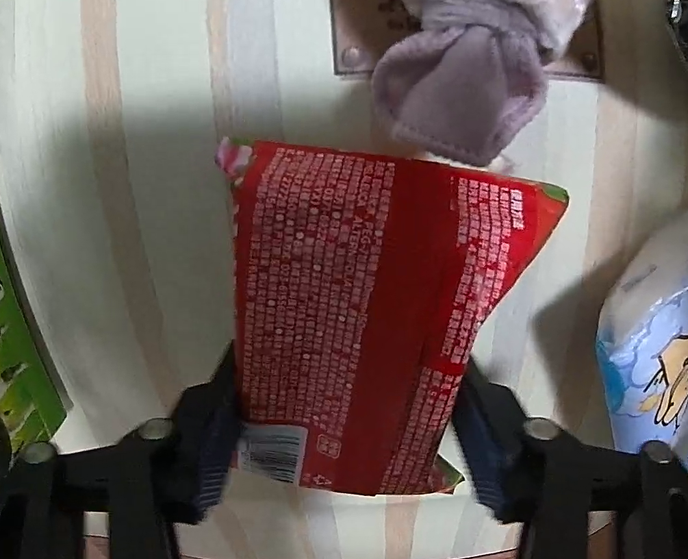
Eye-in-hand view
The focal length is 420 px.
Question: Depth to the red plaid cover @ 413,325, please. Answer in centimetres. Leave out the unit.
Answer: Not visible

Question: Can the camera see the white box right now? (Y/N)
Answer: N

